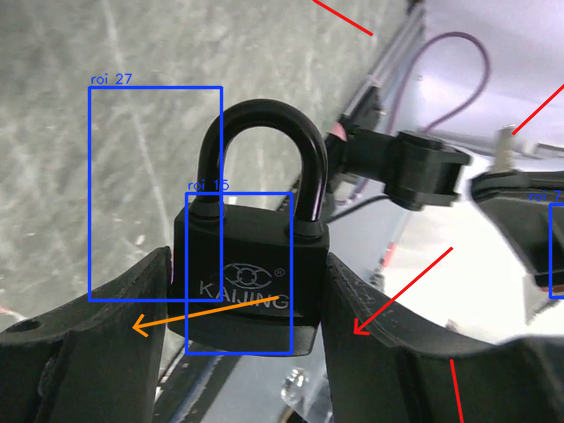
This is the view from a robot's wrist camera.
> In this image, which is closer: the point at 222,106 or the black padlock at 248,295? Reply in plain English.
Comparing the point at 222,106 and the black padlock at 248,295, the smaller distance from the camera belongs to the black padlock at 248,295.
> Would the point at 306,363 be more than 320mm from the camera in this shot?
Yes
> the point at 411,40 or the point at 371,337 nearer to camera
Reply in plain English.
Comparing the point at 411,40 with the point at 371,337, the nearer to the camera is the point at 371,337.
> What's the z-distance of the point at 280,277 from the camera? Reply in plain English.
Relative to the camera, the point at 280,277 sits at a depth of 125mm.
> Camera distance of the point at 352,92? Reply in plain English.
Seen from the camera, the point at 352,92 lies at a depth of 517mm.
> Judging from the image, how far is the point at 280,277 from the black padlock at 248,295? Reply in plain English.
The black padlock at 248,295 lies at a distance from the point at 280,277 of about 13mm.
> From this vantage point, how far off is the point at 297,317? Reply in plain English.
Looking through the camera, the point at 297,317 is about 132mm away.
